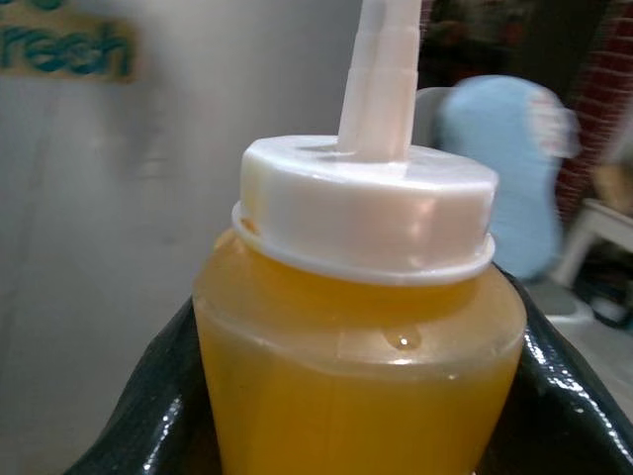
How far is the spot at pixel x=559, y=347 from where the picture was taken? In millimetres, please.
61
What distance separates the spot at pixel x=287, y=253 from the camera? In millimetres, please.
57
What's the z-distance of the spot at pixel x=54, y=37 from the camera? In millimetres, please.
256
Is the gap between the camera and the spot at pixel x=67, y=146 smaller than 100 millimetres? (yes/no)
no
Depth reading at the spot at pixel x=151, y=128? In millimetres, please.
315
